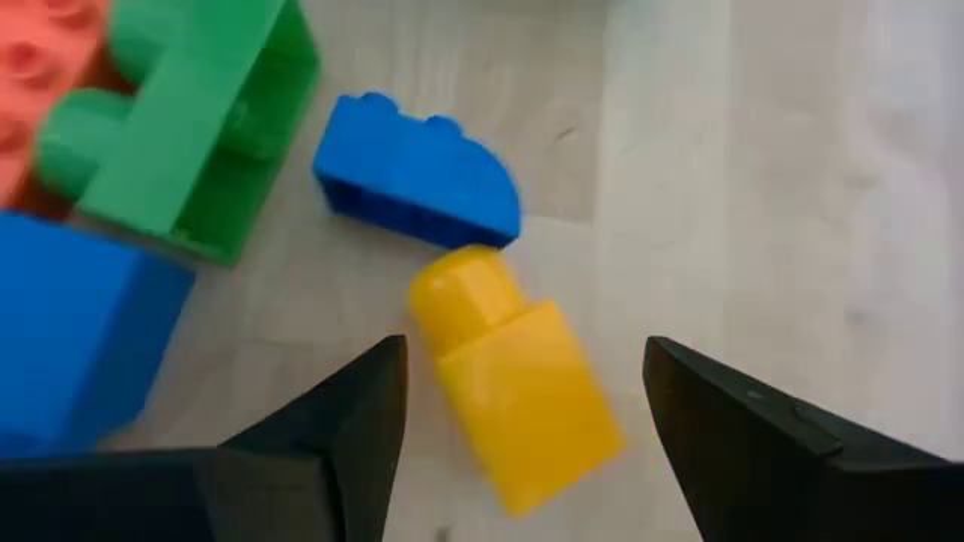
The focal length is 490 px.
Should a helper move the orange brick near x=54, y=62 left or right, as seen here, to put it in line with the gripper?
right

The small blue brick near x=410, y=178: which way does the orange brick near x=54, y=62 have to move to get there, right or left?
right

